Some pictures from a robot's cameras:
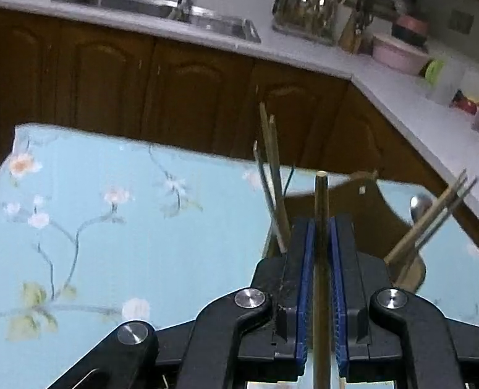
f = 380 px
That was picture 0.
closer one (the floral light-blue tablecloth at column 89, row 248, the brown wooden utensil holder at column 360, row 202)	brown wooden utensil holder
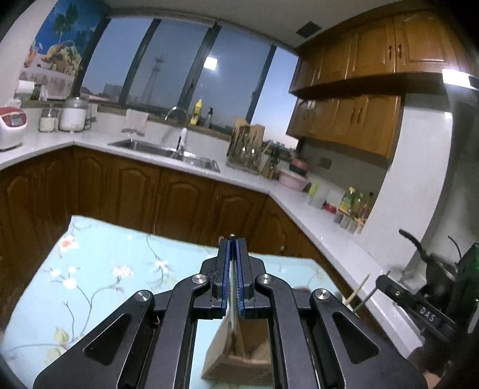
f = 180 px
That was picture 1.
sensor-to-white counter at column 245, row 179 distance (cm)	130.3
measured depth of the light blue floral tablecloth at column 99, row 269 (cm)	28.5
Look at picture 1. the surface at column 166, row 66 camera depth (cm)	141.1
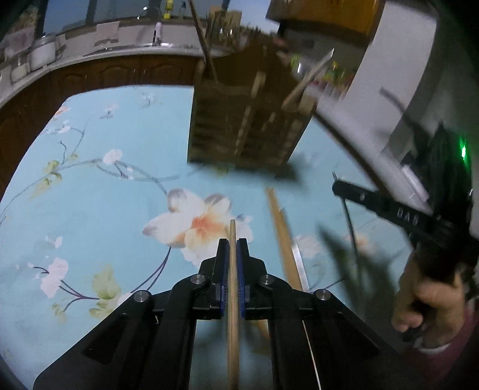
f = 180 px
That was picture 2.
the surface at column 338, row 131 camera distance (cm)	50.0
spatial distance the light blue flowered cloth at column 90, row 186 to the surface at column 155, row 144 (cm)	11.9
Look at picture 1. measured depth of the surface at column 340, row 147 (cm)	107.3
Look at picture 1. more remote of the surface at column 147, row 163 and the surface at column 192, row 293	surface at column 147, row 163
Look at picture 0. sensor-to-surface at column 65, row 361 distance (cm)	30.6
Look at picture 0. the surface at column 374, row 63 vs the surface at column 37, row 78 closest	surface at column 37, row 78
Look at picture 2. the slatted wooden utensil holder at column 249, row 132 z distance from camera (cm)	22.2
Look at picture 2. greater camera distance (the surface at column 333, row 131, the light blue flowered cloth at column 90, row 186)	surface at column 333, row 131
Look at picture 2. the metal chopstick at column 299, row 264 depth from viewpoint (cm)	19.0
